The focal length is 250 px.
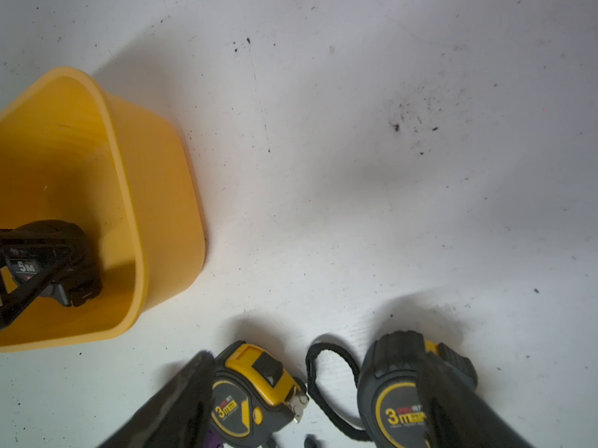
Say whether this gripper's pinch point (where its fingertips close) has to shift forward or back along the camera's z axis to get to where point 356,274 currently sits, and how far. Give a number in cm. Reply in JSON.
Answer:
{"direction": "forward", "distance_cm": 7.1}

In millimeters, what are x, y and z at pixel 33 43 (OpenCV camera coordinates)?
(-286, -181, 285)

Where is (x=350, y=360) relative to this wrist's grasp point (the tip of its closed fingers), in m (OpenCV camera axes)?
(0.030, 0.037, 0.075)

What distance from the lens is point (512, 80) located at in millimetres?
125

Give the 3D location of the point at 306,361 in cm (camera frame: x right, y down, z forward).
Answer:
(0.6, 9.2, 18.1)

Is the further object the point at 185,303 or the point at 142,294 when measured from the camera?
the point at 185,303

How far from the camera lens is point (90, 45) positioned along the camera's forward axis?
24.9 cm

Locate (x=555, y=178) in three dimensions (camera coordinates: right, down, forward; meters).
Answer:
(0.131, -0.022, 0.121)

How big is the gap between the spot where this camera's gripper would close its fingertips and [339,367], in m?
0.096

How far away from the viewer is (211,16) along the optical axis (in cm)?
19.2

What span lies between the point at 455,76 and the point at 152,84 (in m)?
0.231

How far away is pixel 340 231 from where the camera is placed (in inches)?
6.60

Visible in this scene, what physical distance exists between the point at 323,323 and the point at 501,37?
0.612 ft

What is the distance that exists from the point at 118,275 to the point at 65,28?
0.236m

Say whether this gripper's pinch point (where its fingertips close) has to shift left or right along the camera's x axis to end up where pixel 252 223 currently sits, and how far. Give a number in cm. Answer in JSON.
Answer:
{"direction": "left", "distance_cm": 4.0}

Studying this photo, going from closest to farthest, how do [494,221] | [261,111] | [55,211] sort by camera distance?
1. [494,221]
2. [261,111]
3. [55,211]

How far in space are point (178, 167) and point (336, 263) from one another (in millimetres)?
134

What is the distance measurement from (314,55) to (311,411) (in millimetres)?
236

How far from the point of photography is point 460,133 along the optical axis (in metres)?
0.136

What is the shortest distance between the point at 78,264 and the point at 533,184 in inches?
14.13

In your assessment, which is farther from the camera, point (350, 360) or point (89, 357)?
point (89, 357)

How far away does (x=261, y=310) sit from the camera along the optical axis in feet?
0.648

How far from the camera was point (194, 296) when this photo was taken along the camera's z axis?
0.223 m

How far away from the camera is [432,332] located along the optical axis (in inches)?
5.94

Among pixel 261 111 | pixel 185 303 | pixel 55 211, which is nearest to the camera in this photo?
pixel 261 111

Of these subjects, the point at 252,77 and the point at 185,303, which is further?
the point at 185,303

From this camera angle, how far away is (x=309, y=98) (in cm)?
16.8
